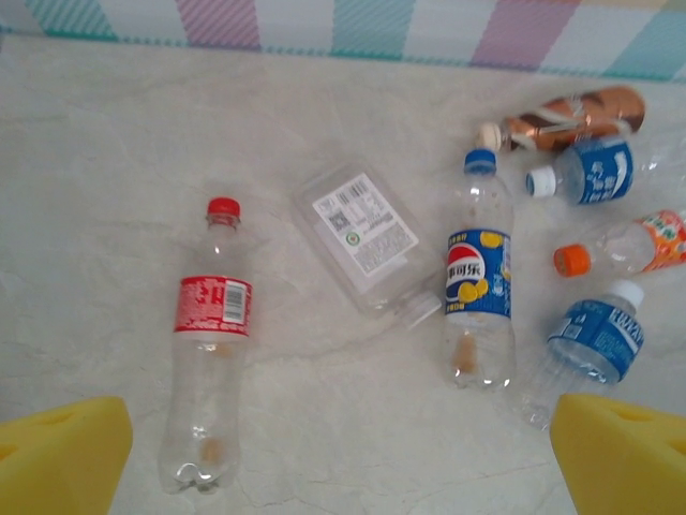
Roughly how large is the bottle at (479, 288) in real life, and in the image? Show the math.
True size ≈ 22.9 cm
Edges: (479, 149), (479, 387)
Apparent size = 387 - 149 = 238 px
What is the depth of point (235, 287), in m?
0.346
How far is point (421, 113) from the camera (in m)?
0.483
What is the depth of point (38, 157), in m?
0.438
